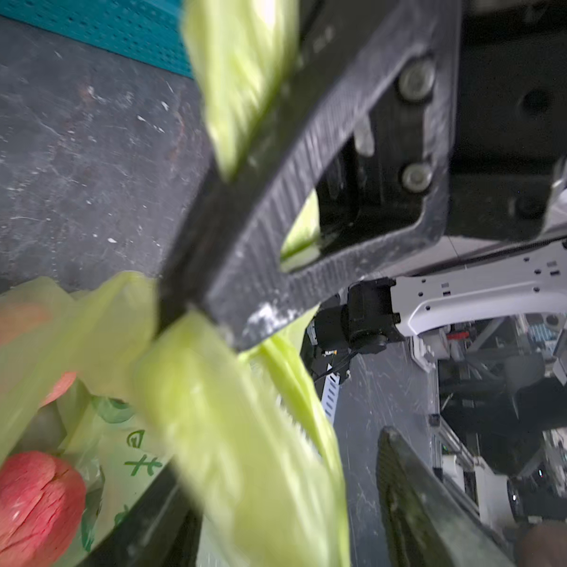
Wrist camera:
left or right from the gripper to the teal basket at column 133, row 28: left
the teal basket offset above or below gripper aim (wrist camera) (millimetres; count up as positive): 151
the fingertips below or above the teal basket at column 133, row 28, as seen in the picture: below
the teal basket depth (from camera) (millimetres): 328
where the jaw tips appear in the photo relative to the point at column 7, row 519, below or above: above
